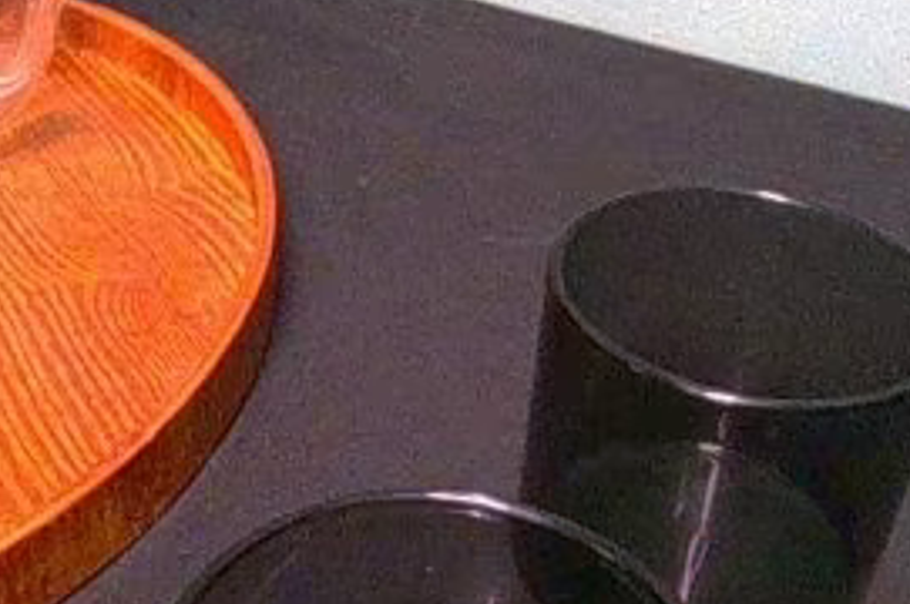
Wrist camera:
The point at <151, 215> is 0 centimetres above the table.
